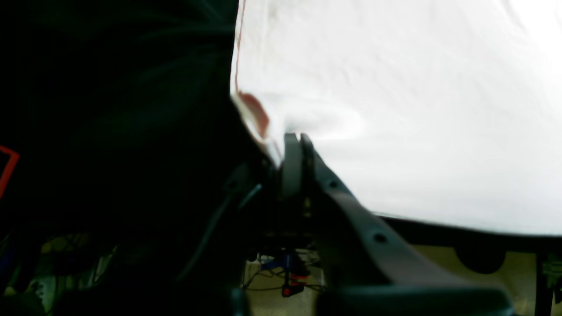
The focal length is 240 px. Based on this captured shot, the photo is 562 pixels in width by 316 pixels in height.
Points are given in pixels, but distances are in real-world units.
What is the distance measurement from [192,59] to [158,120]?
0.251 feet

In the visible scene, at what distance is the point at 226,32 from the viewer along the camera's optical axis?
0.266 m

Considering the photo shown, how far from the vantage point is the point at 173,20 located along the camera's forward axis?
0.262m

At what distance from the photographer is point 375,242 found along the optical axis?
63mm

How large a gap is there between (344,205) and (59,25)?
327 millimetres

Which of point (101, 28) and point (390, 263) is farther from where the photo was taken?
point (101, 28)

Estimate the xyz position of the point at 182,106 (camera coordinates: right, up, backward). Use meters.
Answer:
(-0.105, 0.056, -0.244)

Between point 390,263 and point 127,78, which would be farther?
point 127,78

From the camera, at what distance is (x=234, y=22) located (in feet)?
0.888

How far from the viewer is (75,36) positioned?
0.241 meters

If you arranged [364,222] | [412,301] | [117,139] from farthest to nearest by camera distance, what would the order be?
[117,139]
[364,222]
[412,301]

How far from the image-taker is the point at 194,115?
0.795 ft

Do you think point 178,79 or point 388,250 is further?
point 178,79

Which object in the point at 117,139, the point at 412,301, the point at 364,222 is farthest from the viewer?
the point at 117,139

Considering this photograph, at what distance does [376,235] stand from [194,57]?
265mm

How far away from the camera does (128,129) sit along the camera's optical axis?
0.235 m

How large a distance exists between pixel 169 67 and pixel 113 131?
87 millimetres

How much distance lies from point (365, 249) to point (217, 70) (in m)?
0.248

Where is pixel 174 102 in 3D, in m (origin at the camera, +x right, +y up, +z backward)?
(-0.114, 0.060, -0.245)

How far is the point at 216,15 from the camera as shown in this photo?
27.0 centimetres

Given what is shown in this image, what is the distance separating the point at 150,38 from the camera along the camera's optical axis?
255 millimetres

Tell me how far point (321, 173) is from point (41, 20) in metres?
0.319

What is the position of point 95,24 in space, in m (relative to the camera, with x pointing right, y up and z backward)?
(-0.197, 0.141, -0.245)
